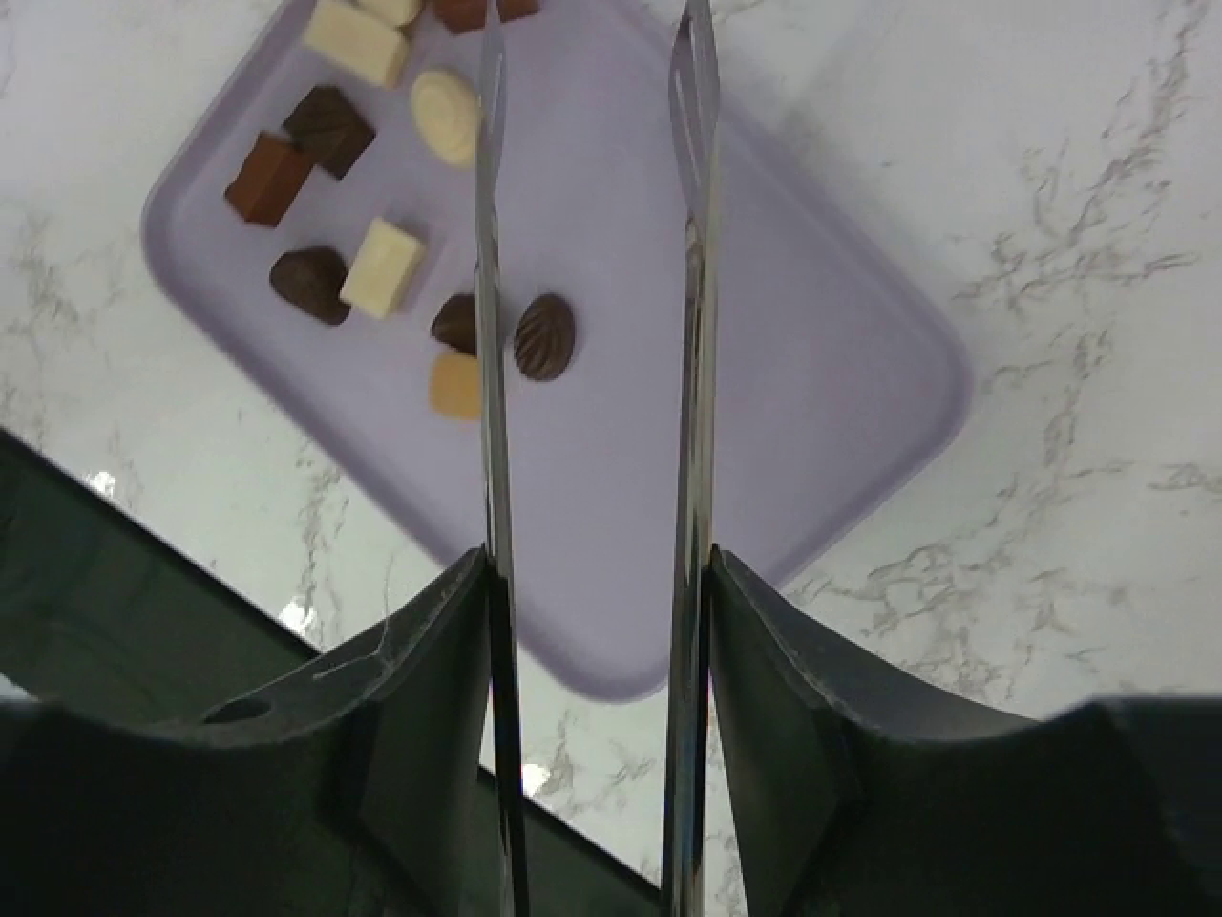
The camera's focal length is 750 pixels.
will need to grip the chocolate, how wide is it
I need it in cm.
Approx. 2.4cm.
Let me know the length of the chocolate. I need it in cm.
Approx. 3.7cm.
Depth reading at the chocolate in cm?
Approx. 30.2cm.
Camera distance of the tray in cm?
Approx. 30.5cm.
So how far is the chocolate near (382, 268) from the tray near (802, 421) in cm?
Approx. 18.2cm.
